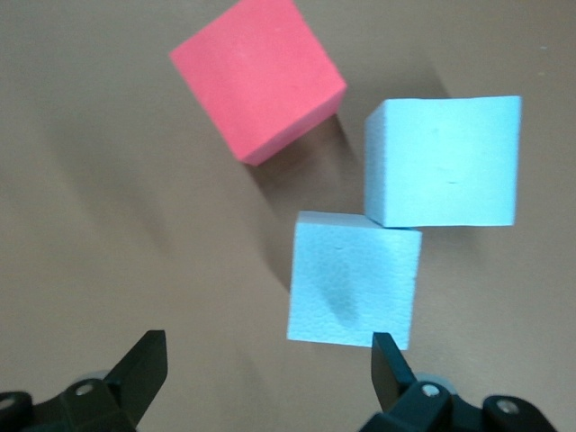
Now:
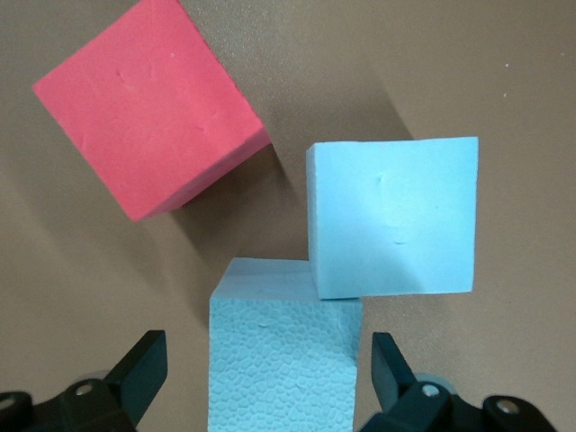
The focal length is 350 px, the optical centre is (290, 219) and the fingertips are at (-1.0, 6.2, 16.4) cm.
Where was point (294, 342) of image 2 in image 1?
[363, 262]
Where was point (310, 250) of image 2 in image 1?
[369, 199]
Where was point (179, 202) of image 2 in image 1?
[271, 150]
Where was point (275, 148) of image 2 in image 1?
[339, 118]
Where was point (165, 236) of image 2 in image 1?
[243, 192]
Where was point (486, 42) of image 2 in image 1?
[523, 28]
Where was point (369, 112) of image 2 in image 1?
[420, 87]
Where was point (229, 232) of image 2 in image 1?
[297, 190]
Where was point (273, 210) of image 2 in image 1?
[332, 175]
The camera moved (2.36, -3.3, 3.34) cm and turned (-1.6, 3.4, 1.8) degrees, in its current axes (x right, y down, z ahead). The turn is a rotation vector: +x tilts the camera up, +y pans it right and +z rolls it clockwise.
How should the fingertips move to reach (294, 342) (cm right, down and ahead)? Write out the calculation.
In image 1: (363, 262)
Lens distortion: small
With the camera's turn undone = (363, 262) rotated by (1.6, -3.4, -1.8) degrees = (343, 250)
Parallax in y = 250 - 342 = -92 px
Pixels from centre = 250 - 219 = 31 px
Depth = (focal length * move down - pixels from centre * move ahead) / parallax = (350 * (-3.3) - 31 * 3.34) / (-92) = (-1155 - 103.54) / (-92) = -1258.54 / (-92) = 13.7 cm
Right of the camera = (x - centre x) * depth / focal length = (294 - 290) * 13.7 / 350 = 0.2 cm
Down from the camera = (y - centre y) * depth / focal length = (342 - 219) * 13.7 / 350 = 4.8 cm
From the fingertips = (right, down, depth) - fingertips = (0.2, 4.8, 13.7) - (-1.0, 6.2, 16.4) = (1.2, -1.4, -2.7) cm
Would the fingertips close on that exact spot? maybe
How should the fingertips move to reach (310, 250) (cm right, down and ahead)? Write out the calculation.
In image 1: (369, 199)
Lens distortion: small
With the camera's turn undone = (369, 199) rotated by (1.6, -3.4, -1.8) degrees = (347, 187)
Parallax in y = 187 - 250 = -63 px
Pixels from centre = 187 - 219 = -32 px
Depth = (focal length * move down - pixels from centre * move ahead) / parallax = (350 * (-3.3) - (-32) * 3.34) / (-63) = (-1155 - (-106.88)) / (-63) = -1048.12 / (-63) = 16.6 cm
Right of the camera = (x - centre x) * depth / focal length = (310 - 290) * 16.6 / 350 = 0.9 cm
Down from the camera = (y - centre y) * depth / focal length = (250 - 219) * 16.6 / 350 = 1.5 cm
From the fingertips = (right, down, depth) - fingertips = (0.9, 1.5, 16.6) - (-1.0, 6.2, 16.4) = (1.9, -4.7, 0.2) cm
Would the fingertips close on that exact spot? no
